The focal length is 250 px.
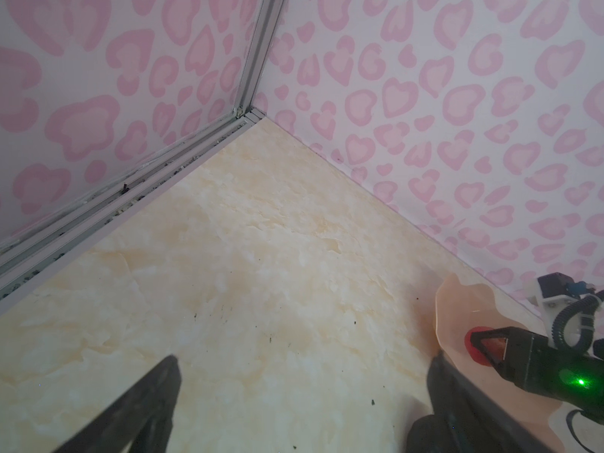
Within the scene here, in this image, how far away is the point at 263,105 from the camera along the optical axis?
63.5cm

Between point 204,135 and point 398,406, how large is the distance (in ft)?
1.82

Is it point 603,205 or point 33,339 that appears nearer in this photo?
point 33,339

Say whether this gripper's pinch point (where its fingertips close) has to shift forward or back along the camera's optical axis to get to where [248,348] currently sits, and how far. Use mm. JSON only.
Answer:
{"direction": "forward", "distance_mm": 209}

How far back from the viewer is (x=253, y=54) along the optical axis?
542 millimetres

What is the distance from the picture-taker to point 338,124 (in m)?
0.60

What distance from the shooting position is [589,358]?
0.934 ft

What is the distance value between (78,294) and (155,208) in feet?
0.42

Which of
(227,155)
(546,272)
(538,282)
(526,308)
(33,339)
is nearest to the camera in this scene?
(33,339)

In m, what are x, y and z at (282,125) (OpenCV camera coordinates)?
(-0.050, -0.240, 0.646)

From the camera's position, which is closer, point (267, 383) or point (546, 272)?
point (267, 383)

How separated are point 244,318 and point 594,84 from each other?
0.66 meters

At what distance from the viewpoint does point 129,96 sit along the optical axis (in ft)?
1.12

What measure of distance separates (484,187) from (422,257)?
0.20 metres

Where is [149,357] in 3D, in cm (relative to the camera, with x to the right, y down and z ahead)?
(-15.4, 12.4, 25.6)

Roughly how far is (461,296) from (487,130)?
0.31 m

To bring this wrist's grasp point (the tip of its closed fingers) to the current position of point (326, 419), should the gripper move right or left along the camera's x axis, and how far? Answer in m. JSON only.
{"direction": "right", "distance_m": 0.029}

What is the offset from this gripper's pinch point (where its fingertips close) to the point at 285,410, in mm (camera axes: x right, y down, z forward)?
(-18, 142, 190)

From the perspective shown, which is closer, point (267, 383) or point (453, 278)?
point (267, 383)

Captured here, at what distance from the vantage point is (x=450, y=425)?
81mm

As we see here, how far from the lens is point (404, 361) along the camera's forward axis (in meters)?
0.40

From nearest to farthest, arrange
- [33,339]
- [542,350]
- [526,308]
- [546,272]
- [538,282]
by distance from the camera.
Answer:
[33,339] → [542,350] → [538,282] → [546,272] → [526,308]

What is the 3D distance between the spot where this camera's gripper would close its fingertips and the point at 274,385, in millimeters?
236

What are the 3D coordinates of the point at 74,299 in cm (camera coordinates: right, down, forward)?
(-22.8, 6.9, 25.4)

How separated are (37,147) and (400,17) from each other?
566mm

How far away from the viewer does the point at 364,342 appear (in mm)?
381

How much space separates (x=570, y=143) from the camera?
473mm
